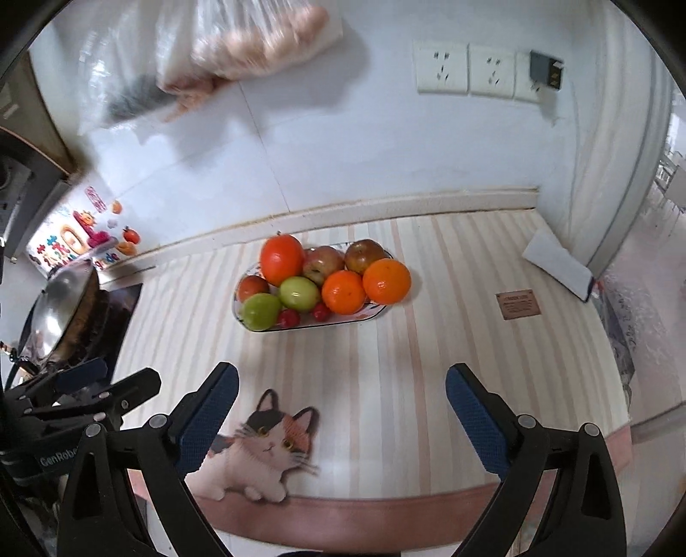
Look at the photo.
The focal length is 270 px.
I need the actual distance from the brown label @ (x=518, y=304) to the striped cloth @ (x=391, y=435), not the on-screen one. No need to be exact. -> 28 cm
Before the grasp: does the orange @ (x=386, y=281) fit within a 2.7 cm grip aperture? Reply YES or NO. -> NO
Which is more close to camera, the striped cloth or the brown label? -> The striped cloth
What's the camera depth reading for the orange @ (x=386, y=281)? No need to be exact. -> 34 cm
